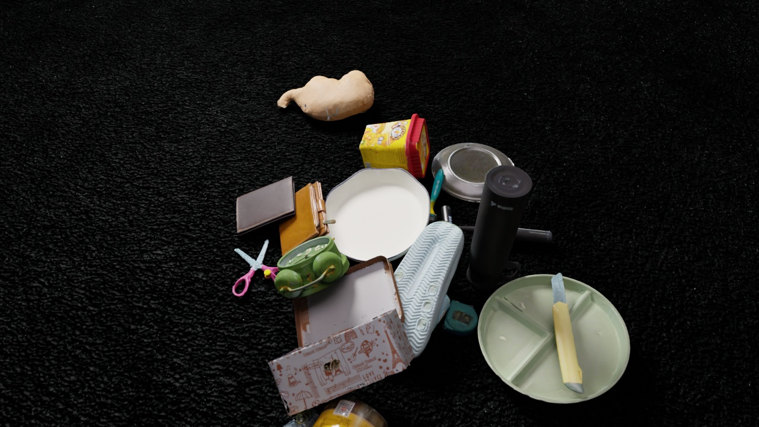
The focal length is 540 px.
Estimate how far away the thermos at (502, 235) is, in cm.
87.9
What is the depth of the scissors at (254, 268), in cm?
97.0
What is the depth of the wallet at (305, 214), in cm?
100.5
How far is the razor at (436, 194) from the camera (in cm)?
108.3
